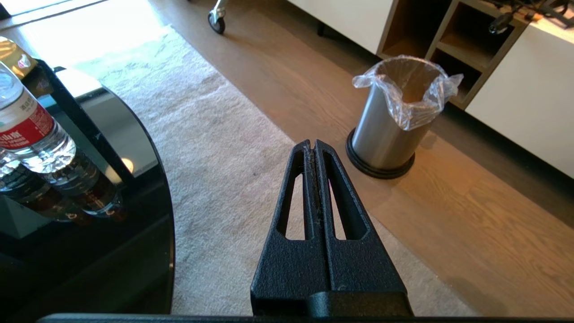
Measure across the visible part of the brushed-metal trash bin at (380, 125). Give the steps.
Actual size ≈ 37.1 cm
Edge pixels: (356, 166), (421, 59)
Apparent size = √((421 − 356)² + (166 − 59)²) = 125 px
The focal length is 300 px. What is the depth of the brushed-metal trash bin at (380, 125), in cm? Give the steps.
Distance = focal length × actual size / apparent size = 300 × 37.1 / 125 = 89.0 cm
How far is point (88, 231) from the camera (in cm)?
36.4
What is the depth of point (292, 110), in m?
1.138
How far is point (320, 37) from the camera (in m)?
1.435
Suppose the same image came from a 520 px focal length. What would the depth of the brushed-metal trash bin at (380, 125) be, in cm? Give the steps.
Distance = focal length × actual size / apparent size = 520 × 37.1 / 125 = 154.3 cm
